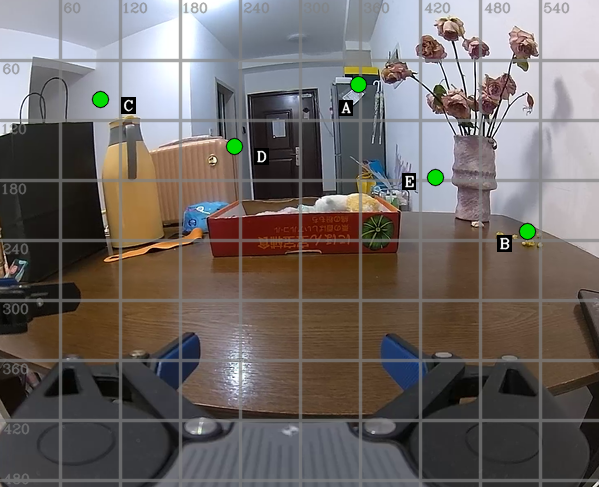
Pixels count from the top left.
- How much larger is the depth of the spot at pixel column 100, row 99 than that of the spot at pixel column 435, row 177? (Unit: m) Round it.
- around 1.1 m
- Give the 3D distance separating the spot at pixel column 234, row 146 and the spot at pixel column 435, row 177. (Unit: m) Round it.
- around 1.3 m
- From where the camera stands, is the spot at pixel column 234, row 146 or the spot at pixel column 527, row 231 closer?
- the spot at pixel column 527, row 231
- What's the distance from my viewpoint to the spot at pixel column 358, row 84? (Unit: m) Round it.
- around 3.0 m
